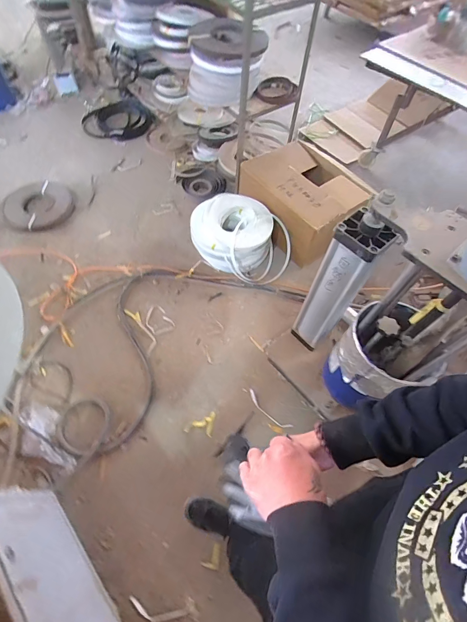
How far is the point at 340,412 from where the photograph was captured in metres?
1.28

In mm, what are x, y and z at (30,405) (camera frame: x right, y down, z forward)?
(-859, 399, 1345)

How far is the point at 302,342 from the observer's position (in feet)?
4.70

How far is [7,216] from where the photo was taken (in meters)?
1.86

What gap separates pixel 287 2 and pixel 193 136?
93.2cm

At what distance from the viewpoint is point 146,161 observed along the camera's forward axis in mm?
2232

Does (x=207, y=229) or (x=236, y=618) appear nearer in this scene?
(x=236, y=618)

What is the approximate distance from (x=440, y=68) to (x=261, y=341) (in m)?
2.02

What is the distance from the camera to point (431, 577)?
25.4 centimetres

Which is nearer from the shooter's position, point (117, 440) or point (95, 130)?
point (117, 440)

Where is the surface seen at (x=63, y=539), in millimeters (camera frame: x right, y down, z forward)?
(-506, 679, 943)

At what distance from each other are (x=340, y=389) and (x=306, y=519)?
95.6cm

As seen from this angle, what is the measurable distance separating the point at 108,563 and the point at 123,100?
2.81 metres

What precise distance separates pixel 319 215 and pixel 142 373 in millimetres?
1200

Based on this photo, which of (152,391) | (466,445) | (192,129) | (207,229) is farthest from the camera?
(192,129)

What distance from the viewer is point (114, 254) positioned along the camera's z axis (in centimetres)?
182.7

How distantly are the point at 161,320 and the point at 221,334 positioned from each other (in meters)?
0.32

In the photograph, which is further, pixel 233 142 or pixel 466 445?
pixel 233 142

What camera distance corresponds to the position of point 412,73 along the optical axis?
199.5 cm

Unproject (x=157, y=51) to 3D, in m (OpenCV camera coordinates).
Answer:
(-0.410, -1.399, 1.707)

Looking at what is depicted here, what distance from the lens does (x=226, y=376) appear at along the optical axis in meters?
1.49

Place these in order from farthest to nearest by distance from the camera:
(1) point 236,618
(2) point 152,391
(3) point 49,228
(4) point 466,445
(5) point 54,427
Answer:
(3) point 49,228
(2) point 152,391
(5) point 54,427
(1) point 236,618
(4) point 466,445

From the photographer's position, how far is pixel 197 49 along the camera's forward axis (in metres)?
1.48
